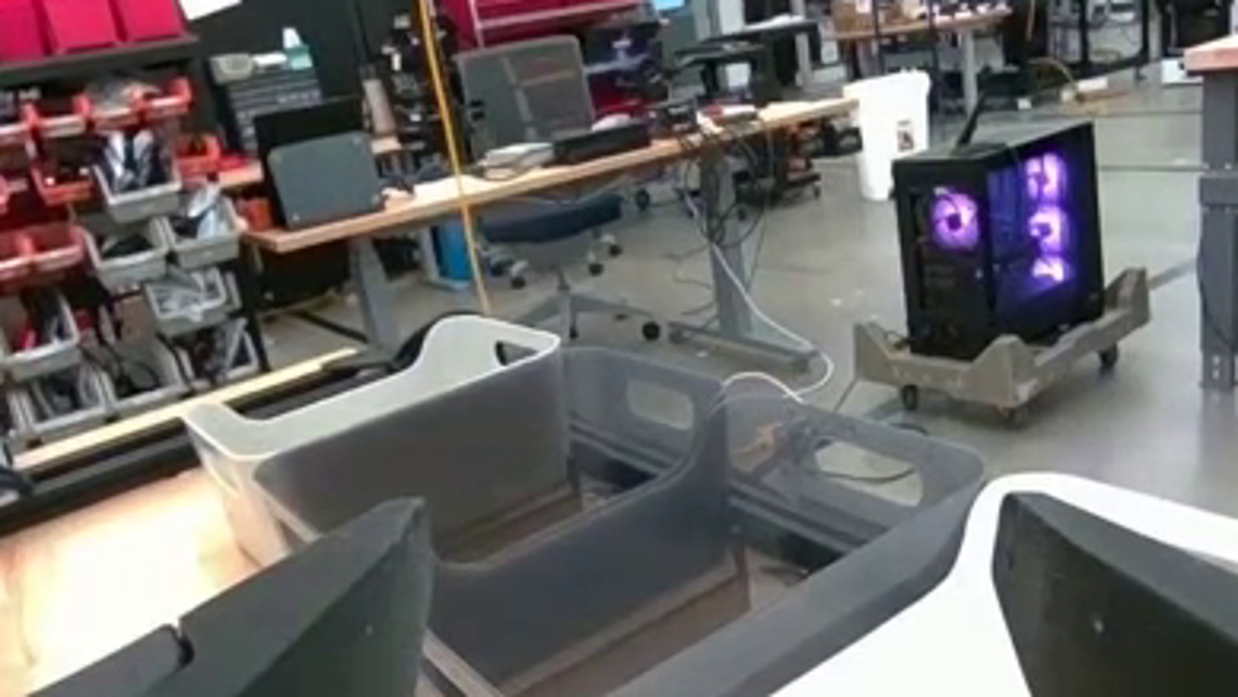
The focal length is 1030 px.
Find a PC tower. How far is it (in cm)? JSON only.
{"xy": [997, 198], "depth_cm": 223.7}
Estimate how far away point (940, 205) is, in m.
2.28
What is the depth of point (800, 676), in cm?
30.8
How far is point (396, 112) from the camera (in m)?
3.03
